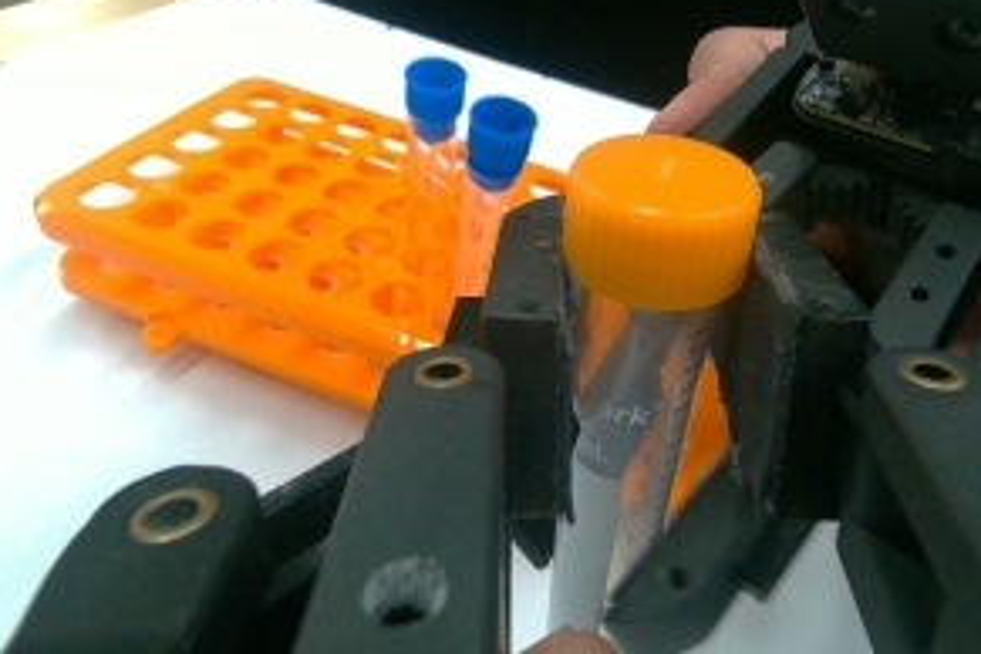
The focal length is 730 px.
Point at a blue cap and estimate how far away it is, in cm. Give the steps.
Location: (433, 72)
Edges: (434, 58), (434, 139)
Span in pixels = 139 − 58 = 81 px
Actual span ≈ 2.2 cm
Distance from the camera = focal length × actual span ÷ span in pixels = 730 × 2.2 ÷ 81 = 19.8 cm
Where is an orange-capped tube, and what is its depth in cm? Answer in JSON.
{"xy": [662, 190], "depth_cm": 8.7}
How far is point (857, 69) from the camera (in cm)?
15.1
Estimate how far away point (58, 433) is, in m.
0.232
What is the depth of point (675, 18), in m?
1.052
